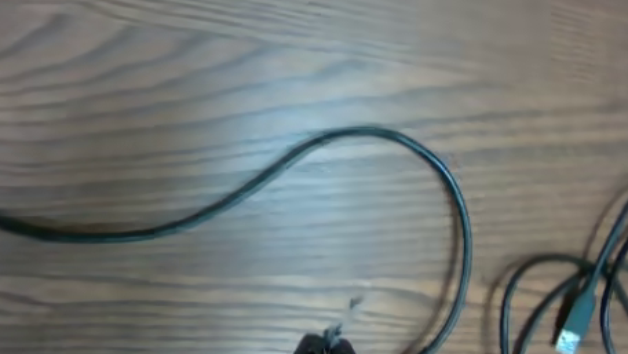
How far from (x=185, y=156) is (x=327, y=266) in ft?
0.304

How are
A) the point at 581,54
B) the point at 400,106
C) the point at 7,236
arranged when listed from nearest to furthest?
the point at 7,236
the point at 400,106
the point at 581,54

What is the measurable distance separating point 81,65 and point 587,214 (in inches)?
11.85

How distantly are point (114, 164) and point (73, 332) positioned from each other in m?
0.082

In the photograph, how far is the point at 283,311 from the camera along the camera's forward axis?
235mm

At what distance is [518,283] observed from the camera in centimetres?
26.8

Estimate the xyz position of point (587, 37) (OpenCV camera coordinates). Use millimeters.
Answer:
(173, -88, 279)

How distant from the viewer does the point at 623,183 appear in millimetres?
287

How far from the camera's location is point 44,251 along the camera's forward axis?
8.24 inches

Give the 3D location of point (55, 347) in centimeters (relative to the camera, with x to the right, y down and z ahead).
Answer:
(-12.1, 8.0, 21.0)

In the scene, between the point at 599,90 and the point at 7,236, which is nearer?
the point at 7,236

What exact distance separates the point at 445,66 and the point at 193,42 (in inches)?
5.42

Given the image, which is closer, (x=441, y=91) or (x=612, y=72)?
(x=441, y=91)

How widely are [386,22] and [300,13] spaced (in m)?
0.048

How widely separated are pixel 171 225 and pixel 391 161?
12.1 cm

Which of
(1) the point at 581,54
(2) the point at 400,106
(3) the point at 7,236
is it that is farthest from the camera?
(1) the point at 581,54

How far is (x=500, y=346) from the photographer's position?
26.5cm

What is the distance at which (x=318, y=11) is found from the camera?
0.239m

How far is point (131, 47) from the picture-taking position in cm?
21.8

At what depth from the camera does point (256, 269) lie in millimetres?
231

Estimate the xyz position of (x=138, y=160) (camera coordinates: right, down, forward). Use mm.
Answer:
(-84, -8, 219)

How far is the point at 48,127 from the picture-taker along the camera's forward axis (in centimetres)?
21.0

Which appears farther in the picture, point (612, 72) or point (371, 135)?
point (612, 72)
